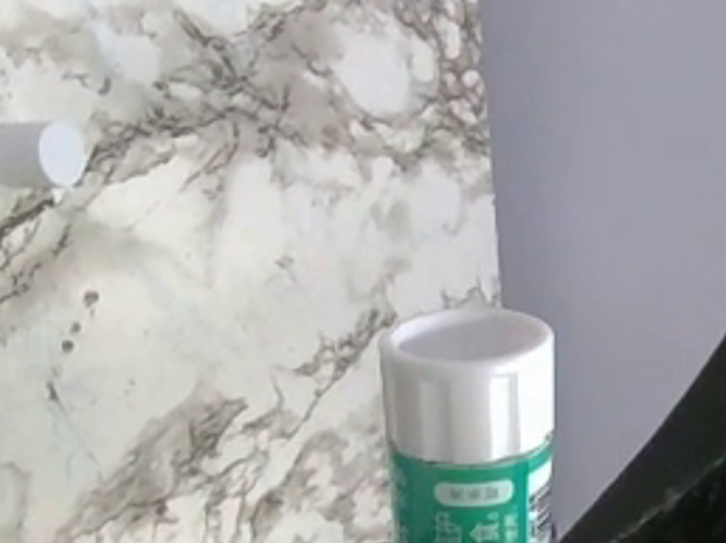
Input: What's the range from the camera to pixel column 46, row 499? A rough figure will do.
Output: Around 38 cm.
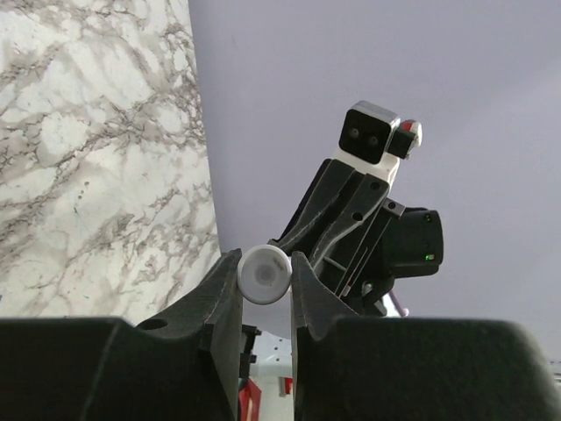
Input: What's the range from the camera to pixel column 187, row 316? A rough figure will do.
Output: Around 8 cm.
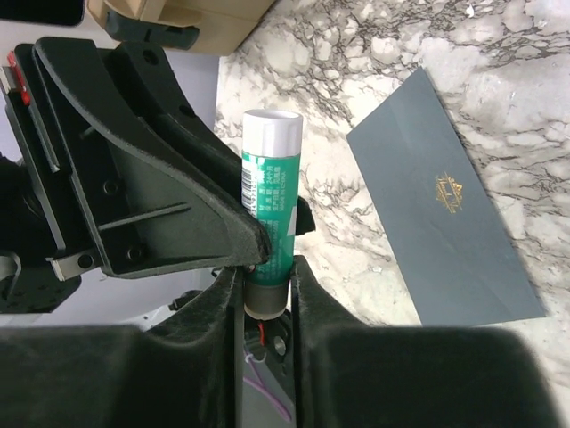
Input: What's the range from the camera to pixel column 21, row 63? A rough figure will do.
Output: Around 13 cm.
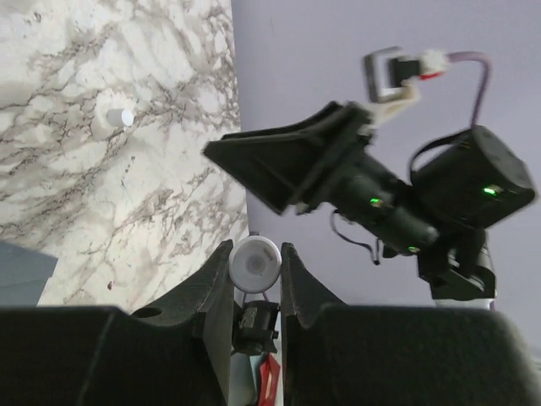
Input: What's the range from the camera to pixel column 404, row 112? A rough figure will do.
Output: Around 68 cm.
